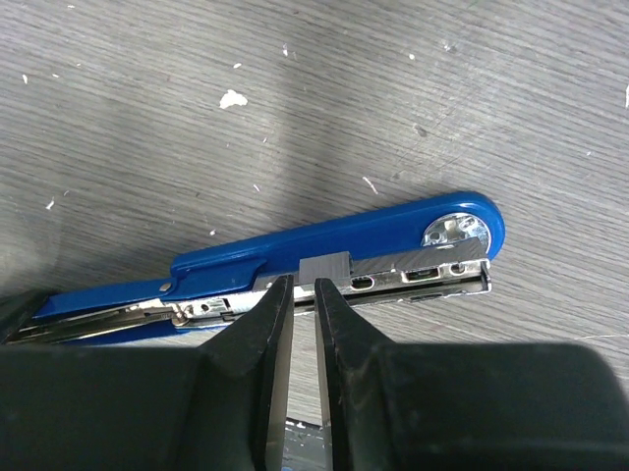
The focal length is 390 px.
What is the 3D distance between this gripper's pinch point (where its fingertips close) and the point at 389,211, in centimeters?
4.9

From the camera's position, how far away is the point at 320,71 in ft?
0.460

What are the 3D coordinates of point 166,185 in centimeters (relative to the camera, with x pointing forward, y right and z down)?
(17.1, -6.3, -2.4)

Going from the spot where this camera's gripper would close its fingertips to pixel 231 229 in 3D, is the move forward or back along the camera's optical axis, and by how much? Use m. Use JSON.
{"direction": "forward", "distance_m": 0.031}

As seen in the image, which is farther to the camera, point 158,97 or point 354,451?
point 158,97

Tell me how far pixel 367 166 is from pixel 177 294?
9.9 centimetres

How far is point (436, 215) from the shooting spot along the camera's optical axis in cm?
15.8

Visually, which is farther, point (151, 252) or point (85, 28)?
point (151, 252)

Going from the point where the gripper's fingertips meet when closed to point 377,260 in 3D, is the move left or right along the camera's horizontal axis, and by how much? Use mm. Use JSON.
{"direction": "right", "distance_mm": 30}

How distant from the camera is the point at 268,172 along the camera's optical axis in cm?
16.4

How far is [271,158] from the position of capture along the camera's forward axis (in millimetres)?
160

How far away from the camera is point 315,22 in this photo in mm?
132

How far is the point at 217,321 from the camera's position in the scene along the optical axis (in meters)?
0.173

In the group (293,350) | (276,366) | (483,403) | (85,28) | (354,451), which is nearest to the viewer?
(483,403)

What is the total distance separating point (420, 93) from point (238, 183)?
0.082m

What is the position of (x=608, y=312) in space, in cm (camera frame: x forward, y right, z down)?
(18.8, 14.7, 3.6)

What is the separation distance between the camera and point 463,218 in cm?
15.6

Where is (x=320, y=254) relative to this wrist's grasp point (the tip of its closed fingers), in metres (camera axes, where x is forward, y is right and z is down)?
(0.020, 0.007, -0.011)

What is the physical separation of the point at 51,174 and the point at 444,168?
0.173 m

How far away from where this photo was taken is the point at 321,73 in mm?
141

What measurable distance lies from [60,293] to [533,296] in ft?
0.782

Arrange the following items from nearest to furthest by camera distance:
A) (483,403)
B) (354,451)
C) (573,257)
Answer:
(483,403) → (354,451) → (573,257)

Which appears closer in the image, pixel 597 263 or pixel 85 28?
pixel 85 28

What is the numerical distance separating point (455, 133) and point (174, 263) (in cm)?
13.6

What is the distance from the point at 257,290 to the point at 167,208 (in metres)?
0.059

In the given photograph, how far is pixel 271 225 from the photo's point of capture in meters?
0.178

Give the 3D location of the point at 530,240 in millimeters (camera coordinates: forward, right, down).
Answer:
(170, 98, 0)
